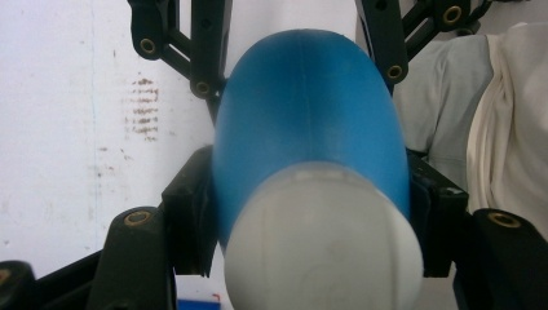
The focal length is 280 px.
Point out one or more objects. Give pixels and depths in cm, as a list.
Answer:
- cap [323, 248]: 5.2 cm

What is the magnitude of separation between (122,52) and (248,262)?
348 millimetres

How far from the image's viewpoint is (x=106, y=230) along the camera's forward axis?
343 mm

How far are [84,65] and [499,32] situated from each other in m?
1.168

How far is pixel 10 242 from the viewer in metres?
0.346

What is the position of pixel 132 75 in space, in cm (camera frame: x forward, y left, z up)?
(32.5, 16.5, 9.3)

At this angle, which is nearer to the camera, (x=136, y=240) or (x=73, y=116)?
(x=136, y=240)

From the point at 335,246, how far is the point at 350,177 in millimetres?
15

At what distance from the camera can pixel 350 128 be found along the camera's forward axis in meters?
0.065

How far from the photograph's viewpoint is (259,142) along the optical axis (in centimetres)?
6.7

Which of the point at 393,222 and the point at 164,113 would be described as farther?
the point at 164,113

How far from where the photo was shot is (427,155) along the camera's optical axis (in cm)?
51.2

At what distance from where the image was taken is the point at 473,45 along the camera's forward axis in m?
0.431

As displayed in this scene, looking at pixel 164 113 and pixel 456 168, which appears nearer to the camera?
pixel 164 113

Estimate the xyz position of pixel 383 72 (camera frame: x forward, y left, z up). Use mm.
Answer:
(102, -40, 30)

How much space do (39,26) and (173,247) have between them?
0.387 m

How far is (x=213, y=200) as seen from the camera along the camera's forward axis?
0.258 feet

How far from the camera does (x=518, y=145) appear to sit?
1.211 feet
